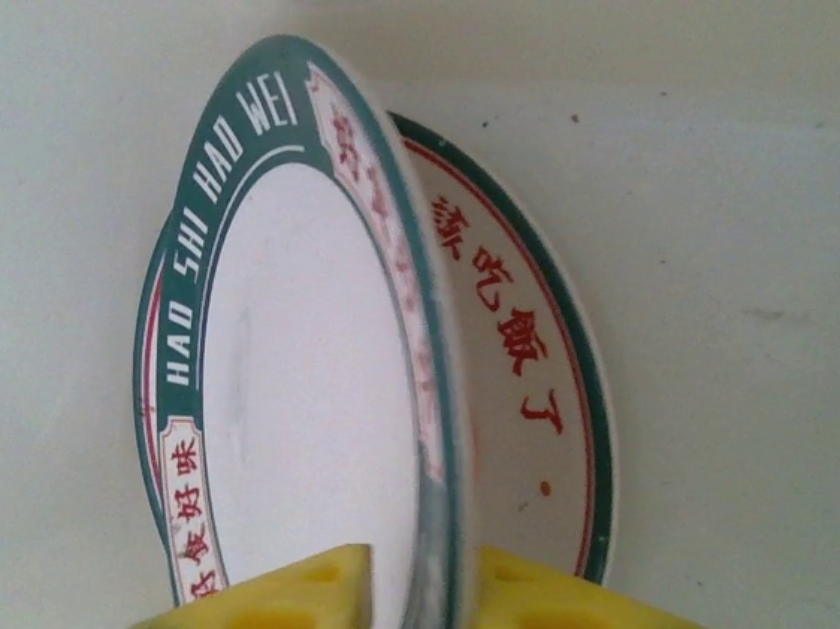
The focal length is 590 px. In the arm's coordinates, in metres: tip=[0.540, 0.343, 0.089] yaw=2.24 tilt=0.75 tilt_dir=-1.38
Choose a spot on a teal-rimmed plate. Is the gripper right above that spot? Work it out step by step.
Teal-rimmed plate: pixel (292, 389)
Going straight down, the gripper lands at: (545, 495)
Offset right in the image: about -0.072 m
Offset up in the image: about 0.016 m
Image right, in the arm's axes = (cos(yaw), sin(yaw)) = (cos(2.24), sin(2.24)) = (-0.620, 0.784)
Image up, in the arm's axes = (-sin(yaw), cos(yaw)) = (-0.784, -0.620)
Move = offset right * image right + offset up * image up = -0.072 * (-0.620, 0.784) + 0.016 * (-0.784, -0.620) = (0.032, -0.066) m
Target = tip + move = (0.540, 0.343) + (0.032, -0.066) = (0.572, 0.277) m
Length of the move = sqrt(0.032^2 + (-0.066)^2) = 0.073 m
Lined up (within 0.02 m)? 0.073 >= 0.02, so no
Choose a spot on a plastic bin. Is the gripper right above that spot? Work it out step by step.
Plastic bin: pixel (770, 180)
Going straight down, the gripper lands at: (545, 495)
Offset right in the image: about 0.037 m
Offset up in the image: about 0.064 m
Image right, in the arm's axes = (cos(yaw), sin(yaw)) = (cos(2.24), sin(2.24)) = (-0.620, 0.784)
Image up, in the arm's axes = (-sin(yaw), cos(yaw)) = (-0.784, -0.620)
Move = offset right * image right + offset up * image up = 0.037 * (-0.620, 0.784) + 0.064 * (-0.784, -0.620) = (-0.073, -0.011) m
Target = tip + move = (0.540, 0.343) + (-0.073, -0.011) = (0.467, 0.332) m
Length of the move = sqrt((-0.073)^2 + (-0.011)^2) = 0.074 m
Lined up (within 0.02 m)? 0.074 >= 0.02, so no
